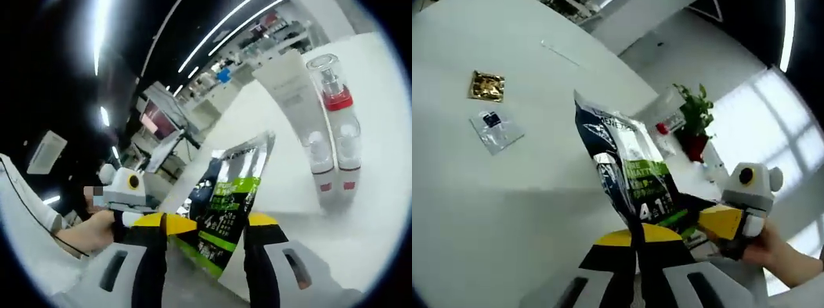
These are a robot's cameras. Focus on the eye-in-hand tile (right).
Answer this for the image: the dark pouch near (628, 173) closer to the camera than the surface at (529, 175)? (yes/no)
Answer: yes
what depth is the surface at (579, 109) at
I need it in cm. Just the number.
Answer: 12.7
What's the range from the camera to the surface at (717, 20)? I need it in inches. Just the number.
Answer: 81.5
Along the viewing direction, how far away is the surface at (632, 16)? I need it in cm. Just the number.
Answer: 208.8
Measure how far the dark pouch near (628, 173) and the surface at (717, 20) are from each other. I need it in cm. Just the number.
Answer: 390.9
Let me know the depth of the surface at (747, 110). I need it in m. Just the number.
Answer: 1.848
